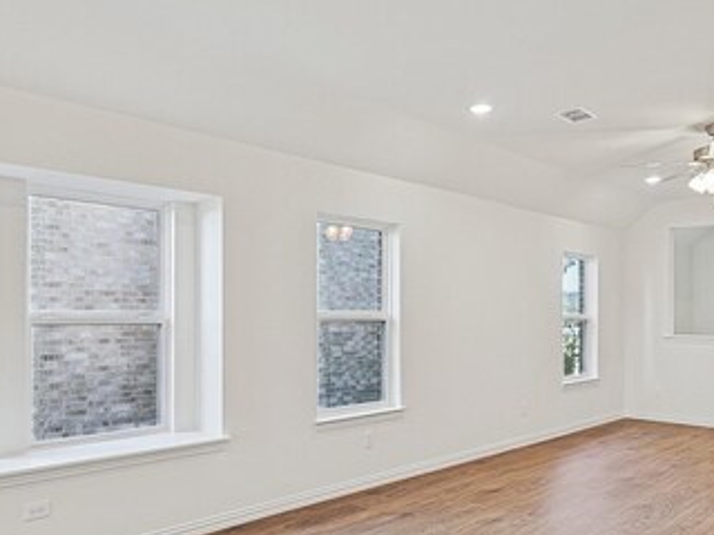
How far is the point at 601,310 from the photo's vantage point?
7630 millimetres

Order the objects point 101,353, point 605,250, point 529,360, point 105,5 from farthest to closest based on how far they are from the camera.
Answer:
1. point 605,250
2. point 529,360
3. point 101,353
4. point 105,5

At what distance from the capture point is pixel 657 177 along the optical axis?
6.32 m

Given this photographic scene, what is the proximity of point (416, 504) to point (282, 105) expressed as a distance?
8.84 ft

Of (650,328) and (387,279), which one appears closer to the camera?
(387,279)

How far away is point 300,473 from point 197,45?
8.77 ft

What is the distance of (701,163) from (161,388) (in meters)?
3.96

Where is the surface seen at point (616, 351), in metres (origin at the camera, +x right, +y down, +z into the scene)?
(3.08, 1.01, 7.89)

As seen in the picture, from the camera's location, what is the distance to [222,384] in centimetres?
394

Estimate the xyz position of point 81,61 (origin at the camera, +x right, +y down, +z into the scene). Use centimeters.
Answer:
(-126, -93, 312)

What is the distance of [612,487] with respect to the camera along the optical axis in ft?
16.0

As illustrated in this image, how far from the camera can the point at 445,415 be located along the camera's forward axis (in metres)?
5.49

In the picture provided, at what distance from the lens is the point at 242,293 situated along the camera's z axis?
407 cm

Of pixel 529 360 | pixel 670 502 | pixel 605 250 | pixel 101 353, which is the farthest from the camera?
pixel 605 250

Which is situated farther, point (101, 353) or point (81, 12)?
point (101, 353)

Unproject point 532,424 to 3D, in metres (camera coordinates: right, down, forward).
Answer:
(1.72, 1.55, 6.47)

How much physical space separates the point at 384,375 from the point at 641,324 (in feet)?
13.8

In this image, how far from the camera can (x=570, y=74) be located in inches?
146

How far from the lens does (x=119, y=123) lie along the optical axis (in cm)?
352

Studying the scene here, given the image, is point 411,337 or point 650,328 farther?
point 650,328

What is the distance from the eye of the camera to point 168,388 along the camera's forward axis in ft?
13.2

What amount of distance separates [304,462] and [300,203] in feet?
5.62

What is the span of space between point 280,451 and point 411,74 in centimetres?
242
